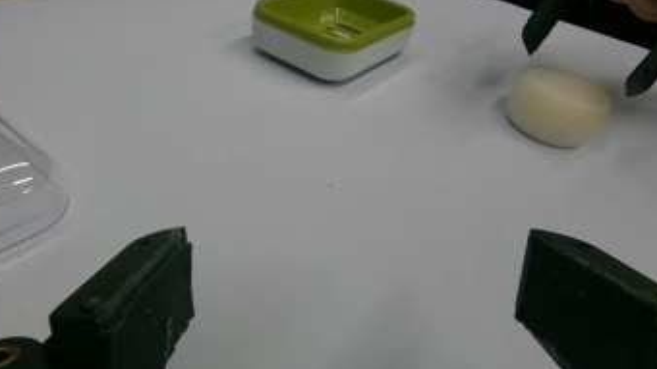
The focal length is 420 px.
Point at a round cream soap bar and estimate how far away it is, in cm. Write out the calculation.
Location: (559, 107)
Edges: (512, 88), (602, 128)
Apparent span = √((602 − 512)² + (128 − 88)²) = 98 px
Real span ≈ 6.8 cm
Depth = focal length × real span ÷ apparent span = 420 × 6.8 ÷ 98 = 29.1 cm
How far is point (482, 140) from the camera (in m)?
0.30
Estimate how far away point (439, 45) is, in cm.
41.7
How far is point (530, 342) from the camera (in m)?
0.18
